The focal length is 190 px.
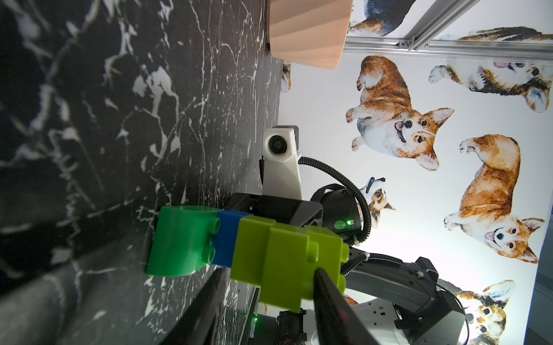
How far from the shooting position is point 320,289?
8.1 cm

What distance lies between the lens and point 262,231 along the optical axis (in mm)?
104

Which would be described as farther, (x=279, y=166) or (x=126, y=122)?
(x=279, y=166)

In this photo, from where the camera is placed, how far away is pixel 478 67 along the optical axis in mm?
670

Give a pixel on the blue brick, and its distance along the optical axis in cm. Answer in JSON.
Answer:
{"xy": [228, 239], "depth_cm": 11.4}

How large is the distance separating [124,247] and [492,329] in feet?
4.11

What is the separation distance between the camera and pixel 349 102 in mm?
707

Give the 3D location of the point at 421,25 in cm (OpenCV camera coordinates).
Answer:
(45.0, -40.3, 57.4)

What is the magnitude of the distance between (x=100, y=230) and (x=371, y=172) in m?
0.78

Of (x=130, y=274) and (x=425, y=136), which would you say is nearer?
(x=130, y=274)

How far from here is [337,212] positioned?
25.4cm

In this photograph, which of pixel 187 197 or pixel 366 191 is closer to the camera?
pixel 187 197

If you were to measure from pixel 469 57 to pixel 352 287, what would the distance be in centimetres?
85.8

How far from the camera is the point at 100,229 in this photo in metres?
0.07

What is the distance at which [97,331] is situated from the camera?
0.07 metres

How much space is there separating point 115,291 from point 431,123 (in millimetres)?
910

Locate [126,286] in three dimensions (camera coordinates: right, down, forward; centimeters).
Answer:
(-6.3, 4.8, 8.4)

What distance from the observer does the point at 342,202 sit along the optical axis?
0.850 feet
